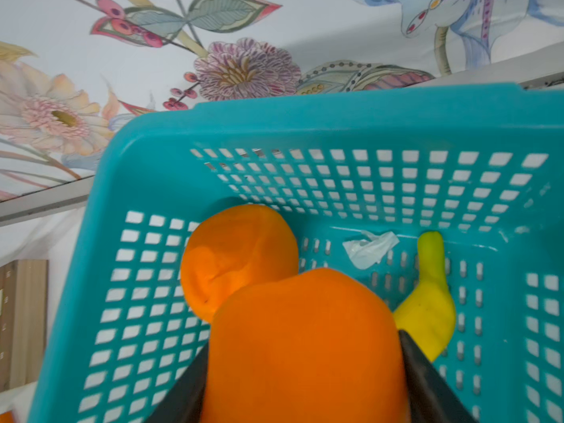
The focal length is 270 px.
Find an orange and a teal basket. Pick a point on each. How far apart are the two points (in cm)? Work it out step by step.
Orange: at (306, 384), depth ≈ 7.4 cm
Teal basket: at (553, 185), depth ≈ 10.3 cm
Difference across the image ≈ 10.9 cm
Depth difference = 10.3 − 7.4 = 2.9 cm
Straight-line distance = √(difference across the image² + depth difference²) = √(10.9² + 2.9²) = 11.3 cm
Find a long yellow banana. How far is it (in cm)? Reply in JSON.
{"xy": [426, 313], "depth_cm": 14.8}
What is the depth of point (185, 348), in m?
0.191
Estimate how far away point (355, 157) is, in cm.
12.3
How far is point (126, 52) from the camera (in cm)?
19.4
